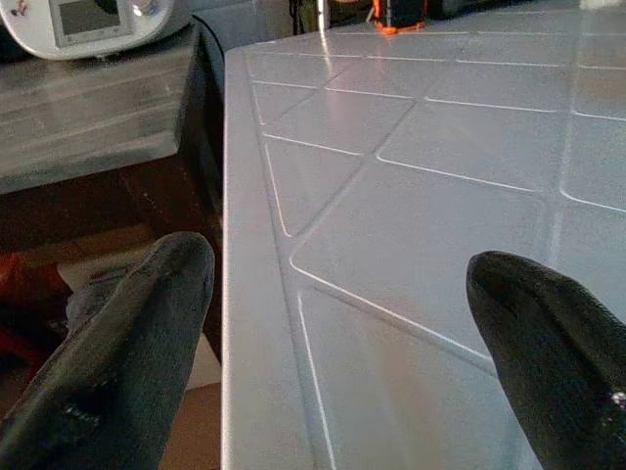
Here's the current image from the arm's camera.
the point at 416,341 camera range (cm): 14.2
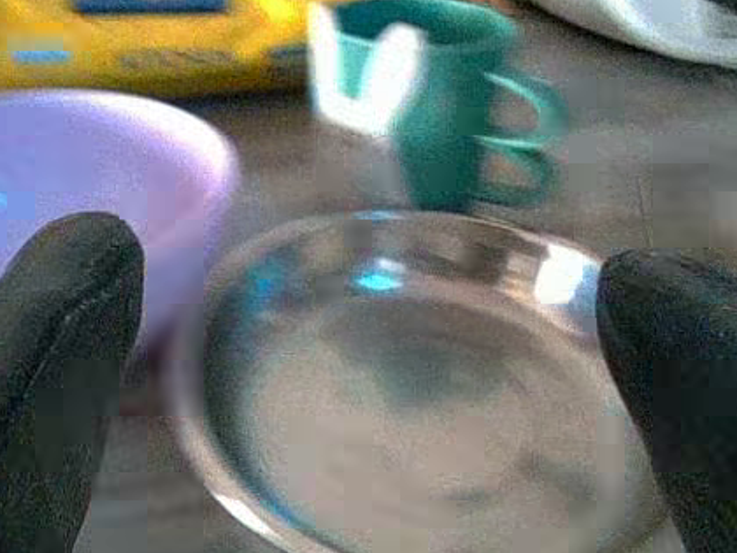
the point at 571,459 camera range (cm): 20.2
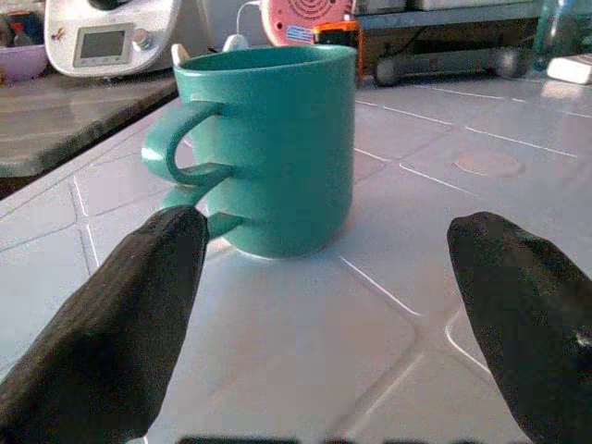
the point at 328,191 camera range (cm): 17.6
